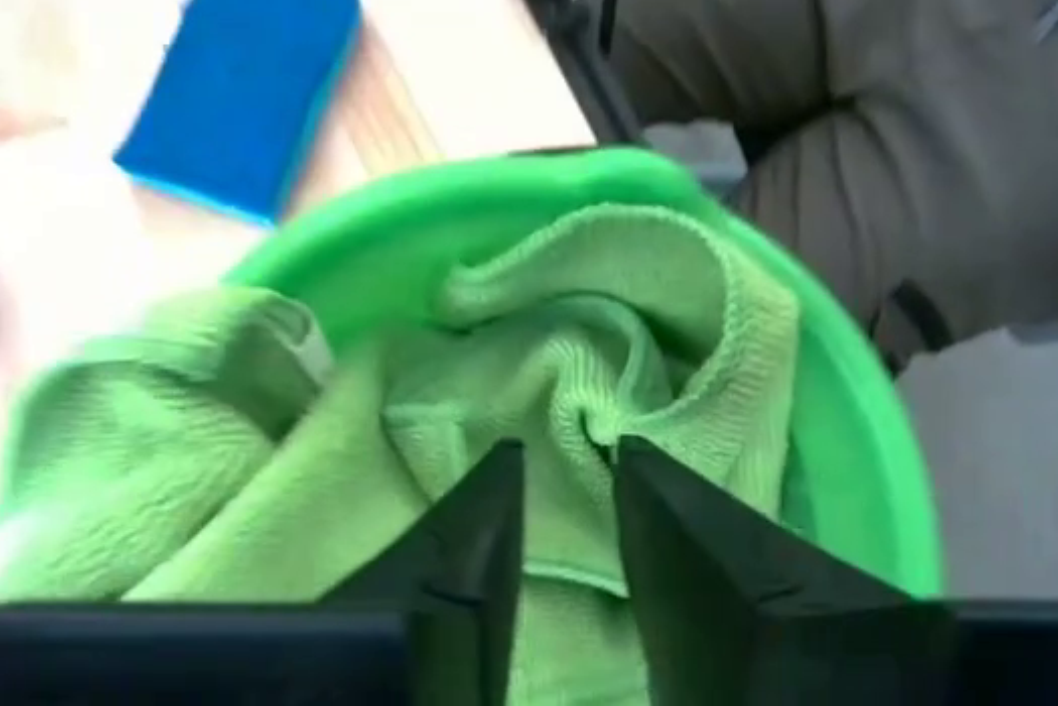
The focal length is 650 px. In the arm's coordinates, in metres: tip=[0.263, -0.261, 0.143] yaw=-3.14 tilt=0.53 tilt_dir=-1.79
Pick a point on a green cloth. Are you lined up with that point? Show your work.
Green cloth: pixel (529, 416)
Where the gripper would land: (492, 463)
Gap right in the picture ≈ -0.001 m
Gap up in the picture ≈ 0.011 m
Picture right, in the arm's axes = (cos(yaw), sin(yaw)) = (cos(-3.14), sin(-3.14)) = (-1.000, -0.002)
Picture up, in the arm's axes = (-sin(yaw), cos(yaw)) = (0.002, -1.000)
Move = gap right × picture right + gap up × picture up = -0.001 × (-1.000, -0.002) + 0.011 × (0.002, -1.000) = (0.001, -0.011) m
New position = tip + move = (0.263, -0.261) + (0.001, -0.011) = (0.264, -0.272) m
Distance to move = √(0.001² + (-0.011)²) = 0.011 m
Lined up (within 0.02 m)? 0.011 < 0.02, so yes
